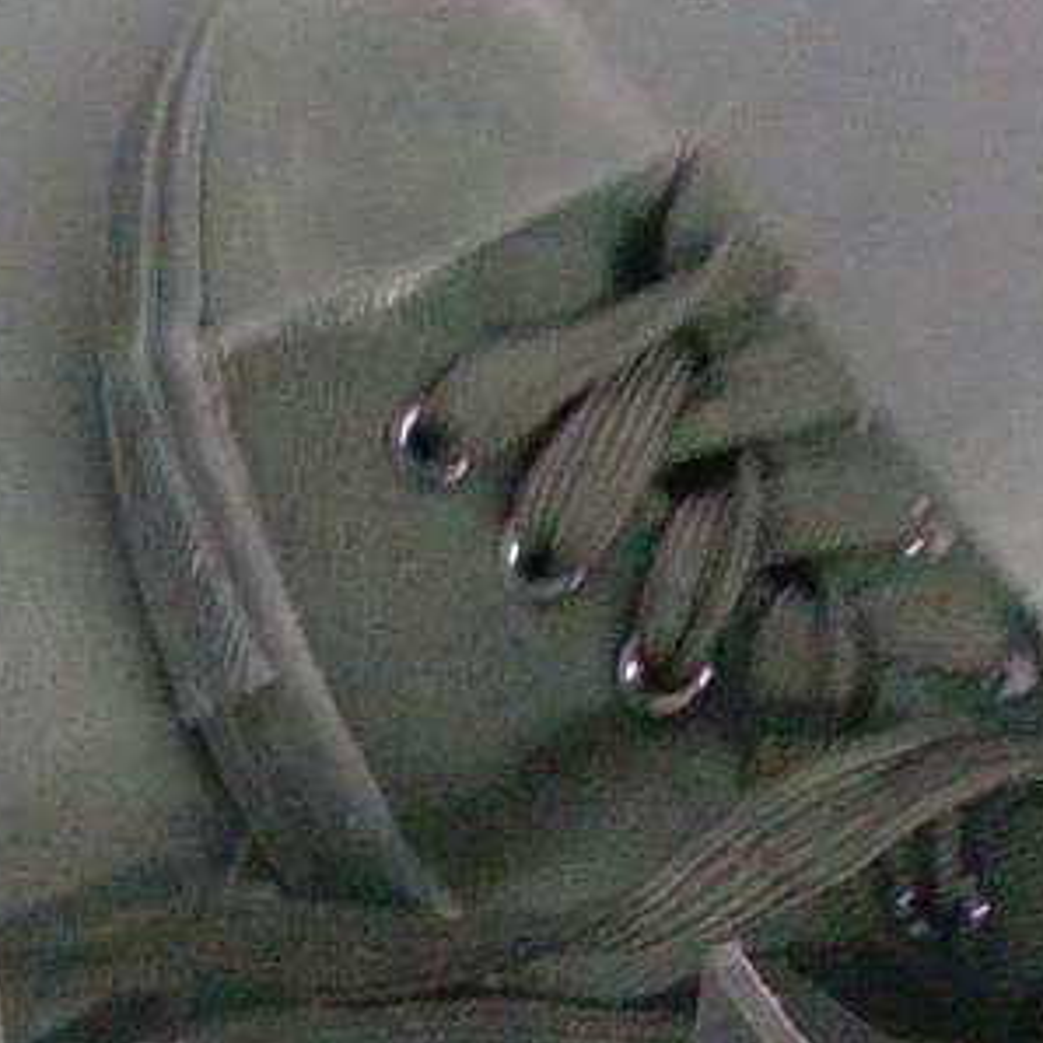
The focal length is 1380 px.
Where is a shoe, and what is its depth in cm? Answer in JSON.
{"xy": [551, 575], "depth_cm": 14.0}
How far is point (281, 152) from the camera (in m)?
0.15
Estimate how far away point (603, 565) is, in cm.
14.0
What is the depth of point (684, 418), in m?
0.14
